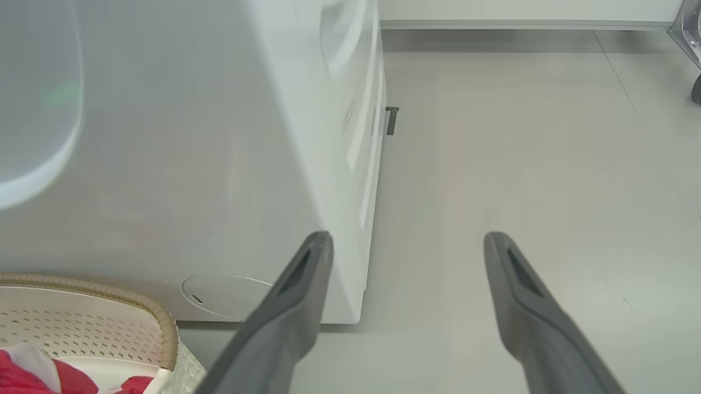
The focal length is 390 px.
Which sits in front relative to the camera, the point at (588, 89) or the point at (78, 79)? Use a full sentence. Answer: Between the point at (588, 89) and the point at (78, 79), the one closer to the camera is the point at (78, 79).
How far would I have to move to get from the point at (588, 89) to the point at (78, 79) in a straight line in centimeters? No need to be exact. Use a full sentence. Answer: Going straight from the point at (588, 89) to the point at (78, 79) covers 78 cm.
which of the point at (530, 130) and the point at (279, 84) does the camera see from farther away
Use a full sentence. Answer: From the camera's viewpoint, the farther of the point at (530, 130) and the point at (279, 84) is the point at (530, 130).
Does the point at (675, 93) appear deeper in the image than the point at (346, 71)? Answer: Yes.
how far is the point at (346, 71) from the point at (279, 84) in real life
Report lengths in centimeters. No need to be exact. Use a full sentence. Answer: As the crow flies, the point at (279, 84) to the point at (346, 71) is 19 cm.
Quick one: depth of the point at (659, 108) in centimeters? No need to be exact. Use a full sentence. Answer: The camera sees the point at (659, 108) at a depth of 64 cm.
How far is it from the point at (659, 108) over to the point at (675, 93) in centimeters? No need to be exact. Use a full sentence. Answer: A string stretched from the point at (659, 108) to the point at (675, 93) would measure 6 cm.
